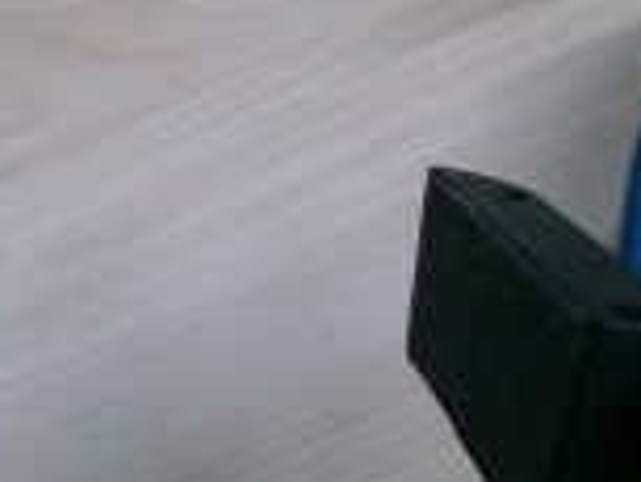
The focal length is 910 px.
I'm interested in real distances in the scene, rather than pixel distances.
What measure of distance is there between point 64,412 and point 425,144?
0.08 metres

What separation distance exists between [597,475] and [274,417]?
67mm

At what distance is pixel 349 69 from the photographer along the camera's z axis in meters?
0.18

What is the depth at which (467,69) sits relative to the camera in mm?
189

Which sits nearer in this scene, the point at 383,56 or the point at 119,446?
the point at 119,446

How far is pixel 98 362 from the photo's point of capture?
14.4 centimetres

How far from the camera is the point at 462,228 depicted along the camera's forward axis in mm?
104

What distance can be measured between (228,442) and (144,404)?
14 mm

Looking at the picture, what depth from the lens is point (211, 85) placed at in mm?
177

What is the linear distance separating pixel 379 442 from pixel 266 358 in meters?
0.02

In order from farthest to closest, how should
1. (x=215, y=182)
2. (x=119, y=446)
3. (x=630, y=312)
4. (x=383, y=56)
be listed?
(x=383, y=56), (x=215, y=182), (x=119, y=446), (x=630, y=312)

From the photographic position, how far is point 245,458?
0.14 metres

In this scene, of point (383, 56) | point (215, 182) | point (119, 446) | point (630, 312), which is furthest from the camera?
point (383, 56)

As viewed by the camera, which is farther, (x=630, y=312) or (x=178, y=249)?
(x=178, y=249)

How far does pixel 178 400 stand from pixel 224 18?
0.273ft

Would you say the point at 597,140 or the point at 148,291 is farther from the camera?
the point at 597,140

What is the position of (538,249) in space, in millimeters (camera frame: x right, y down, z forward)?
(20, 1, 94)

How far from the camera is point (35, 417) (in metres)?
0.14

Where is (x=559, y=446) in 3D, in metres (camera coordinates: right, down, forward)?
(0.020, 0.018, 0.086)

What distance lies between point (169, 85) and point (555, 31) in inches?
3.17

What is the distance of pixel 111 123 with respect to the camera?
16.9cm

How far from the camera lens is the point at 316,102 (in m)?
0.18

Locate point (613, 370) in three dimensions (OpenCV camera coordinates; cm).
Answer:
(2.4, 1.1, 8.3)
